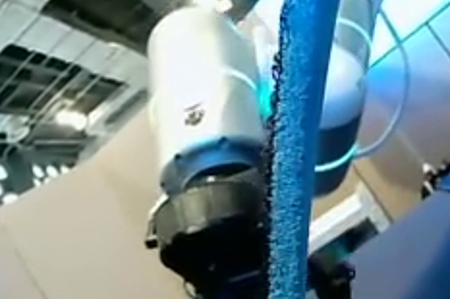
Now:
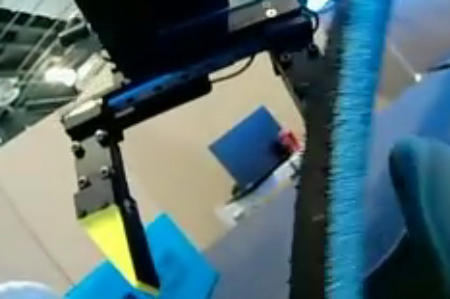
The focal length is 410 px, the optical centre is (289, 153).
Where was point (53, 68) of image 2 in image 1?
[64, 110]
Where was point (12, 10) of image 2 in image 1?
[28, 49]
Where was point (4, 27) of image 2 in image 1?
[19, 65]
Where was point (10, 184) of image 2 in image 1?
[21, 239]
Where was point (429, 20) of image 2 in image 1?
[439, 108]
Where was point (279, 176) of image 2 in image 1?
hidden
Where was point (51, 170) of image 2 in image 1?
[59, 225]
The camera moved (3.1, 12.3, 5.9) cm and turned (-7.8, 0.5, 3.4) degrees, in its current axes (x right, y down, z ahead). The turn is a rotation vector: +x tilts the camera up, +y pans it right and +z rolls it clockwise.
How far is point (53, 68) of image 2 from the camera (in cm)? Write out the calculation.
Same point in image 1: (64, 110)
Lens distortion: too large to triangulate
Depth by eye ≈ 641.3 cm
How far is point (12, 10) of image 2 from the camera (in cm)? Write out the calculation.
Same point in image 1: (28, 49)
Lens distortion: too large to triangulate
Depth by eye ≈ 482.9 cm
